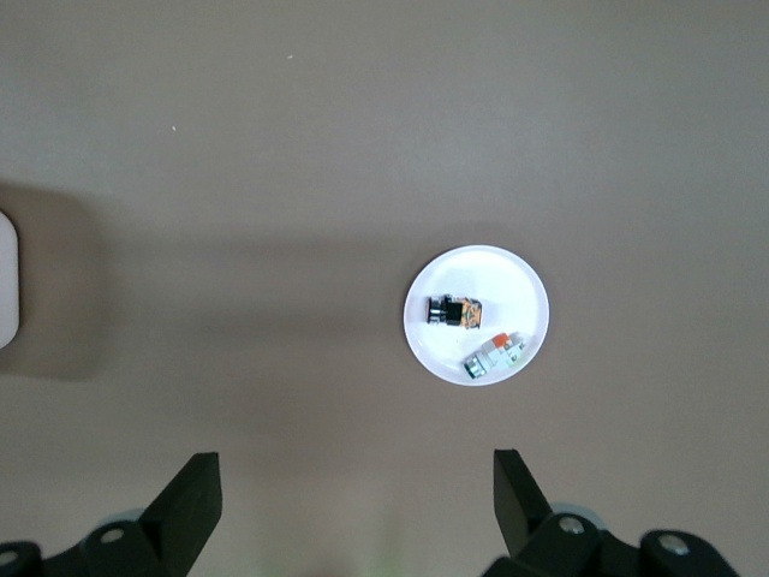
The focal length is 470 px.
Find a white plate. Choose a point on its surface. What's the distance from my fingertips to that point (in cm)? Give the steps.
Where the fingertips would meet: at (356, 459), depth ~ 16.4 cm
White plate: at (489, 275), depth ~ 59.2 cm
Ahead = object depth - fingertip depth = 59.2 - 16.4 = 42.8 cm
Right of the fingertips ~ 14.1 cm
Down from the fingertips ~ -7.8 cm
Distance = sqrt(ahead**2 + right**2 + down**2) = sqrt(42.8**2 + 14.1**2 + (-7.8)**2) = 45.7 cm
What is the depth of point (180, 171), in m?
0.580
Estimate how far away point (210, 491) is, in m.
0.143
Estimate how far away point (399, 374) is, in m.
0.629
